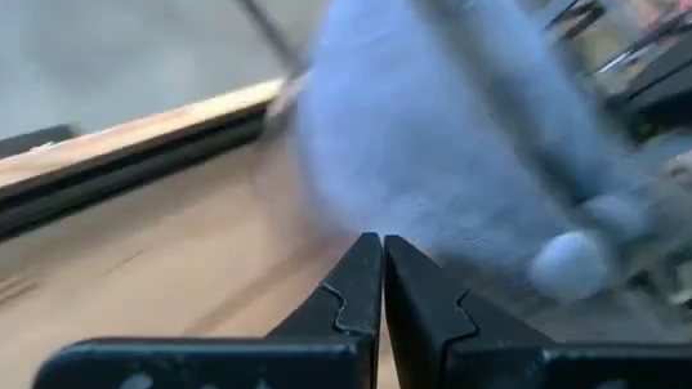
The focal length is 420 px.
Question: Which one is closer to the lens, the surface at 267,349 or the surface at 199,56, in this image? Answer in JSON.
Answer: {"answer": "surface at 267,349"}

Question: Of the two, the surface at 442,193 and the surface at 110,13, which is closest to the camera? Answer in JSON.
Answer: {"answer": "surface at 442,193"}

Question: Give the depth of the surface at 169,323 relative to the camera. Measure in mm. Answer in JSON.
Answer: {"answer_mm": 238}

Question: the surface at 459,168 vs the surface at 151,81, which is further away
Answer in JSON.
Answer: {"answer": "surface at 151,81"}

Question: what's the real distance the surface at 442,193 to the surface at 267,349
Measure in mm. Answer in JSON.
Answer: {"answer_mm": 88}

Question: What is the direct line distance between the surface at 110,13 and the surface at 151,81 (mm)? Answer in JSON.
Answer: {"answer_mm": 285}

